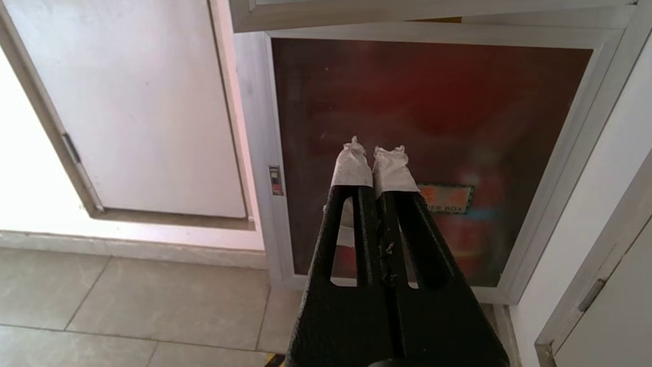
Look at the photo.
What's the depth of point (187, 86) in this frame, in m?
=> 1.066 m
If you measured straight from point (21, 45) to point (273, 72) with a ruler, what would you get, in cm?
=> 73.2 cm
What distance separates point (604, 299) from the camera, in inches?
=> 30.3 in
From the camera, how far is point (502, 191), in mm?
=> 892 mm
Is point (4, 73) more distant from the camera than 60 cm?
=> Yes
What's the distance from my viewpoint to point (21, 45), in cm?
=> 104.7 cm
